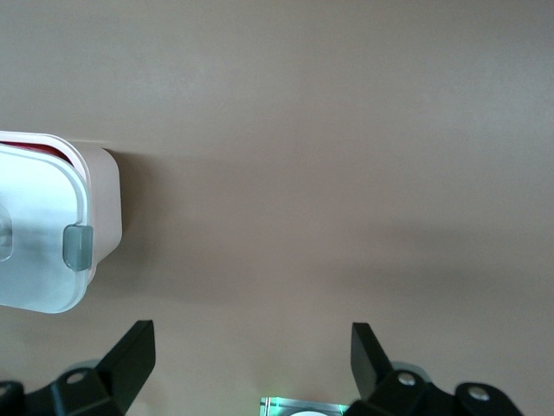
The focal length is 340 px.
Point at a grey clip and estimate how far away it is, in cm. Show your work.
Position in the image: (77, 246)
Edge pixels: (62, 247), (91, 248)
Size in the image = √((91 − 62)² + (248 − 247)²) = 29 px
True size ≈ 3.8 cm
Depth = focal length × true size ÷ size in the image = 340 × 3.8 ÷ 29 = 44.6 cm
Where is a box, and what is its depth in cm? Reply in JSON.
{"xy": [105, 199], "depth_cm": 52.2}
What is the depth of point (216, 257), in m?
0.625
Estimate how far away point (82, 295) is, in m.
0.483
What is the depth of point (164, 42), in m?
0.546
